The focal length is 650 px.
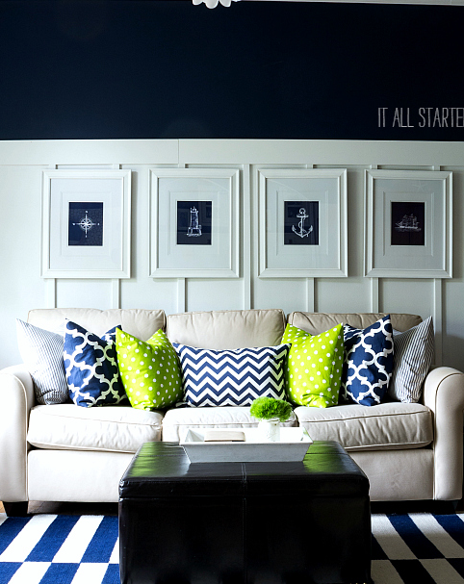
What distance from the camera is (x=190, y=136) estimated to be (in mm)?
4138

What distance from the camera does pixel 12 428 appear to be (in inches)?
124

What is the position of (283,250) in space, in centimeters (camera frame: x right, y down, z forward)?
(32, -26, 412)

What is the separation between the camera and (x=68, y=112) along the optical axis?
4137 mm

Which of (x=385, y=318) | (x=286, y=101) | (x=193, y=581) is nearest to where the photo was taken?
(x=193, y=581)

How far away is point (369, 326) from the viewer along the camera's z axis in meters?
3.67

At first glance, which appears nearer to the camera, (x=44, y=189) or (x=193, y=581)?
(x=193, y=581)

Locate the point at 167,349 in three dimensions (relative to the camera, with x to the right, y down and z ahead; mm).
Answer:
(-347, 314, 3532)

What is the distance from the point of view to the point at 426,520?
3049mm

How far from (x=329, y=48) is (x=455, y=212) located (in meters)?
1.32

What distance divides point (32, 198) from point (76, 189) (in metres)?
0.29

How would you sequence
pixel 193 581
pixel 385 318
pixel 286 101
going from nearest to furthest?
pixel 193 581
pixel 385 318
pixel 286 101

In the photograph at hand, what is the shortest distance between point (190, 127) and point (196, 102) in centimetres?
17

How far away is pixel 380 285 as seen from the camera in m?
4.14

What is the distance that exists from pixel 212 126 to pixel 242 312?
122 centimetres

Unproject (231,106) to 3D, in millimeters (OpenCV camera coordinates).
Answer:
(-3, -1175, 4161)

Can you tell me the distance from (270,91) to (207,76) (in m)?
0.41

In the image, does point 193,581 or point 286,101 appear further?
point 286,101

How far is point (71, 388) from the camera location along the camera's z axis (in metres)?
3.36

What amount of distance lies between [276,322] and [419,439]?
1.08 meters

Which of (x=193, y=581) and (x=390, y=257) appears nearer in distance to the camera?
(x=193, y=581)

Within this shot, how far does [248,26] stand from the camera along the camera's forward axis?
4181 millimetres

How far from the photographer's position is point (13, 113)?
4.13 meters
